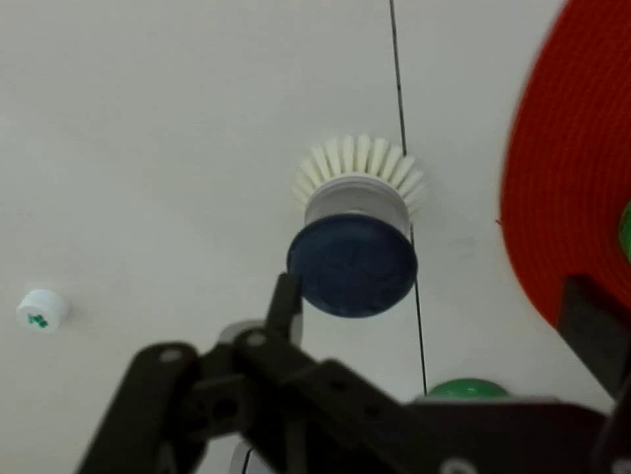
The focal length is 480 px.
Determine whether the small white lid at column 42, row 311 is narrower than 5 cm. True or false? True
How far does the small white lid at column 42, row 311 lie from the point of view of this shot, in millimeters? 335 mm
